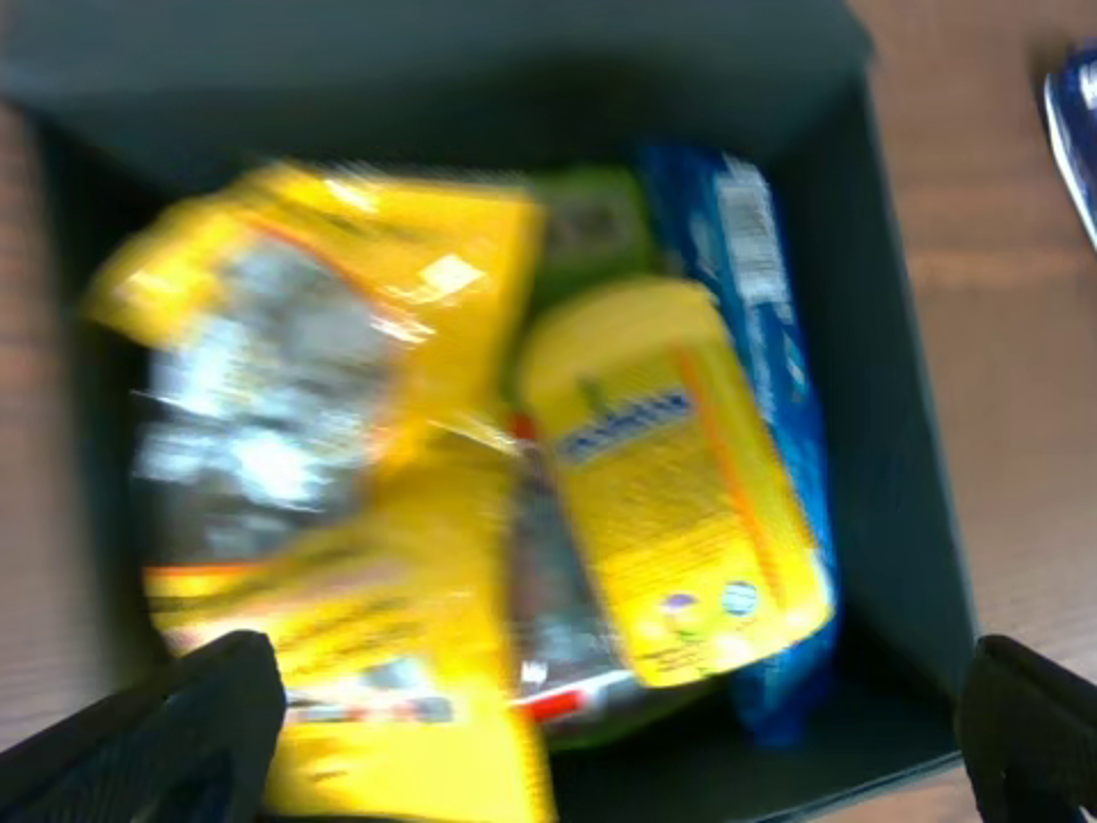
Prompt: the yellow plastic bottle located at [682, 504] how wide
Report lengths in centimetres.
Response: The yellow plastic bottle located at [682, 504]: about 4.9 centimetres.

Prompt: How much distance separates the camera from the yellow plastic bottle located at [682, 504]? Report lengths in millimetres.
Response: About 163 millimetres.

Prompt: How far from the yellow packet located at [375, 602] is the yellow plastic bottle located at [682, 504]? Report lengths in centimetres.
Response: 6.7 centimetres or so.

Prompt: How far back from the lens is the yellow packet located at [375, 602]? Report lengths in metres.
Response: That's 0.150 metres.

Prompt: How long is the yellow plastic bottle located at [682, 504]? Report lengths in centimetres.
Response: I'd put the yellow plastic bottle located at [682, 504] at 9.1 centimetres.

